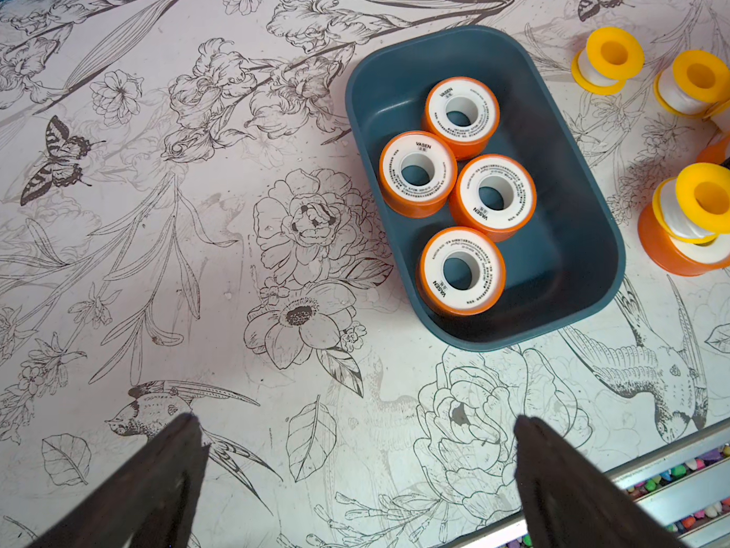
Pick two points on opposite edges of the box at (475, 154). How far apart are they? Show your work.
Physical span ≈ 24.5 cm
Opposite edges: (434, 33), (538, 336)
Apparent span = √((538 − 434)² + (336 − 33)²) = 320 px
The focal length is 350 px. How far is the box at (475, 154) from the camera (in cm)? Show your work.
Depth = focal length × physical span / apparent span = 350 × 24.5 / 320 = 26.8 cm
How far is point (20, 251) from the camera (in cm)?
33.0
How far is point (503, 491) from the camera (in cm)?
27.3
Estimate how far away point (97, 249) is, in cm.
33.0
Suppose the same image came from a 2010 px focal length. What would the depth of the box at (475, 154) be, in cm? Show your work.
Depth = focal length × physical span / apparent span = 2010 × 24.5 / 320 = 153.9 cm
